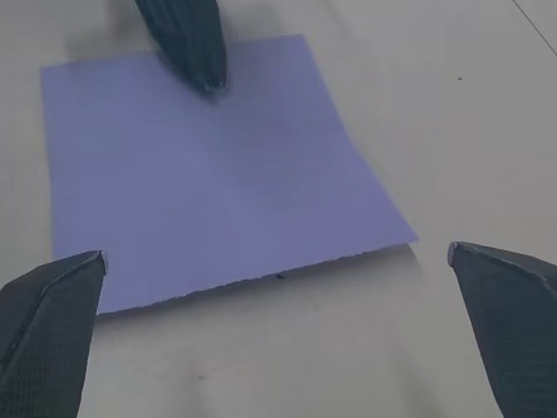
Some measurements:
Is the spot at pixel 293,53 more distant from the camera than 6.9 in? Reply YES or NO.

YES

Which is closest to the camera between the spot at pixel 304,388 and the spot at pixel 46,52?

The spot at pixel 304,388

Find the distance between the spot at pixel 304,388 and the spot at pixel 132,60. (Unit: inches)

6.9 in

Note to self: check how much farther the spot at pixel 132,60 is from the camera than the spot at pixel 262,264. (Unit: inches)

2.0 in

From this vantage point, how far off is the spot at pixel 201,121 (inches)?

9.1 in

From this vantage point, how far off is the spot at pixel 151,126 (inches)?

8.9 in

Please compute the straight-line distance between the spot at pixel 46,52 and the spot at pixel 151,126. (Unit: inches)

3.0 in

